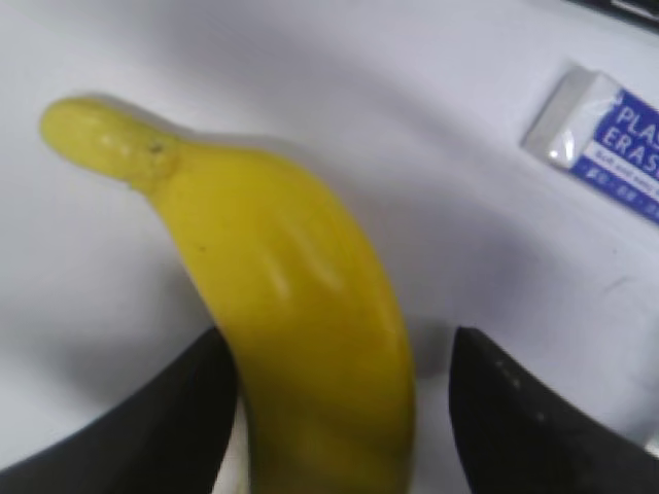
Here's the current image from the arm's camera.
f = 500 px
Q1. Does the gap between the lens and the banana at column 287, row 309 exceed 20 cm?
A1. no

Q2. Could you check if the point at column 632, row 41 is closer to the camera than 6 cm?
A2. no

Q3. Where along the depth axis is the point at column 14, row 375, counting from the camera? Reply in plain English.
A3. The estimated depth of the point at column 14, row 375 from the camera is 11.3 cm.

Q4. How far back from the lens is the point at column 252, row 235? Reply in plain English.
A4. From the lens, the point at column 252, row 235 is about 9.9 cm away.

